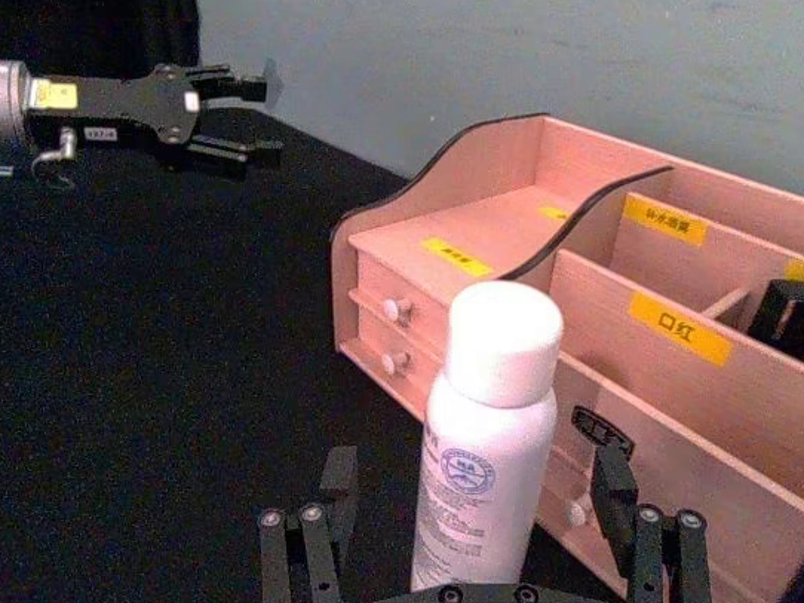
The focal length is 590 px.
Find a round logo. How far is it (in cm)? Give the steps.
Location: (468, 471)
Opposite edges: (440, 462), (493, 483)
Size in the image = sqrt((493 - 440)^2 + (483 - 462)^2) = 57 px
Actual size ≈ 1.8 cm
Distance from the camera = focal length * actual size / size in the image = 590 * 1.8 / 57 = 18.6 cm
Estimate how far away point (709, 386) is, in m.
0.26
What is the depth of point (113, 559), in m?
0.25
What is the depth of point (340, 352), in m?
0.39
